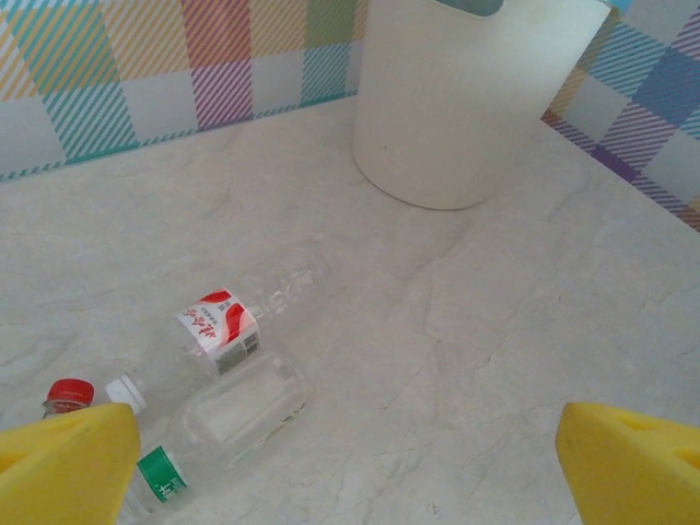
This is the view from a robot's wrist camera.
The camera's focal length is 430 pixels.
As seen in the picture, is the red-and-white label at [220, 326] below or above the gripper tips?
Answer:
above
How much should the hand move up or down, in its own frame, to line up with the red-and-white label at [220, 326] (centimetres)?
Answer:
down 12.8 centimetres
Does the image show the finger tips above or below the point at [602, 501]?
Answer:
above
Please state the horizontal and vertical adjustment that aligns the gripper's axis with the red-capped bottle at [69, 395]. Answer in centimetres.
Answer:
left 20.7 centimetres / down 15.7 centimetres
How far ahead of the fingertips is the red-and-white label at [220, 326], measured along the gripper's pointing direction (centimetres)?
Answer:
22.6 centimetres
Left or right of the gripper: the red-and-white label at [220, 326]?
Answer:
left
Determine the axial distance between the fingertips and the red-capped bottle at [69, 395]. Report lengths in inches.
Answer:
7.0 inches
